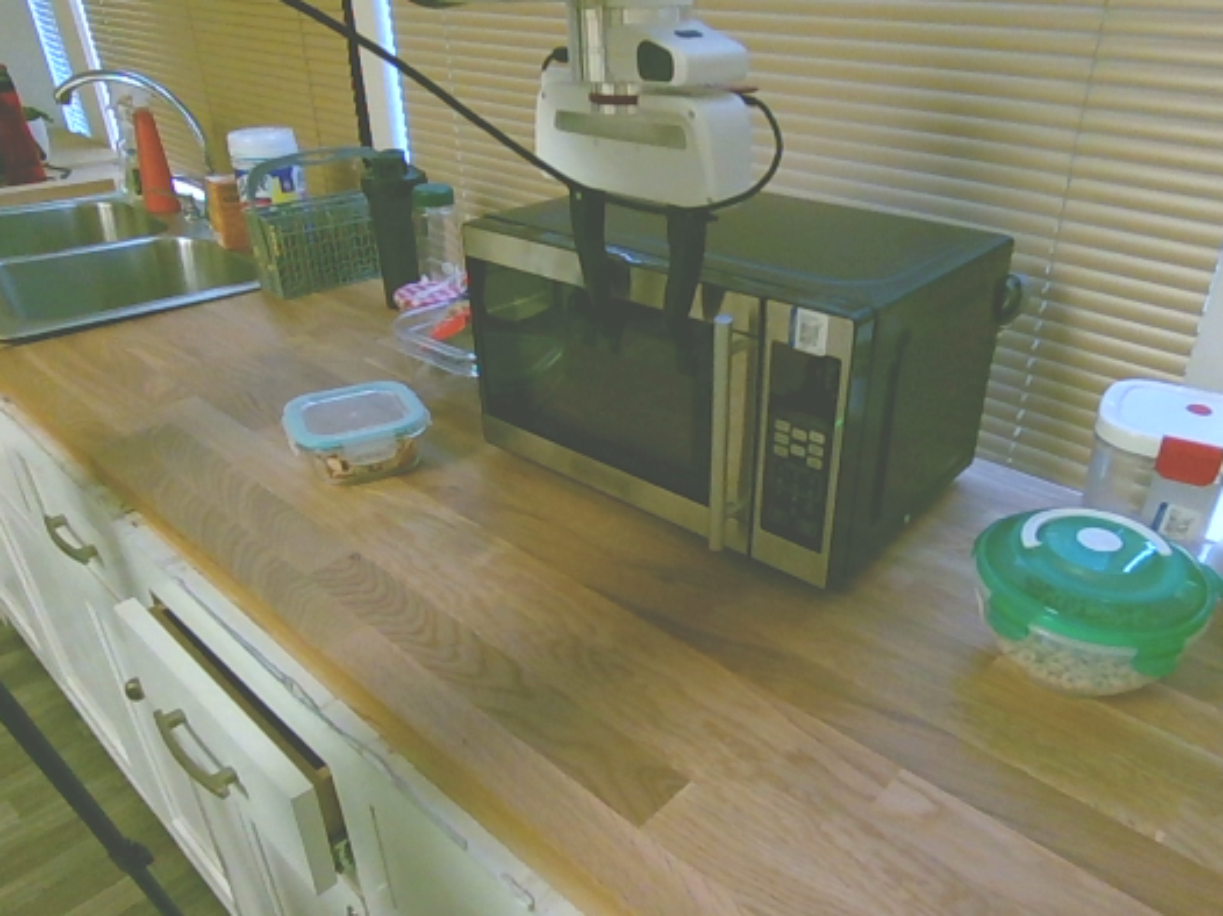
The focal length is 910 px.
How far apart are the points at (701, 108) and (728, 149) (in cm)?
3.2
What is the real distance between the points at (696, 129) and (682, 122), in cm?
2.0
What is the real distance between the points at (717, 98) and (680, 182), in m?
0.061
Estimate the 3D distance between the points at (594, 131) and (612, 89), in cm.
4.8
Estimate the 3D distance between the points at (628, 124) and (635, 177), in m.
0.036
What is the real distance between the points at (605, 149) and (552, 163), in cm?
6.7
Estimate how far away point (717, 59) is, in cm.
58.3
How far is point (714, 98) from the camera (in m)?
0.588
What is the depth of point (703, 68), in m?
0.577
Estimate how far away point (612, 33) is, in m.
0.596
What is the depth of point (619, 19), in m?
0.592
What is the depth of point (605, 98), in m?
0.633
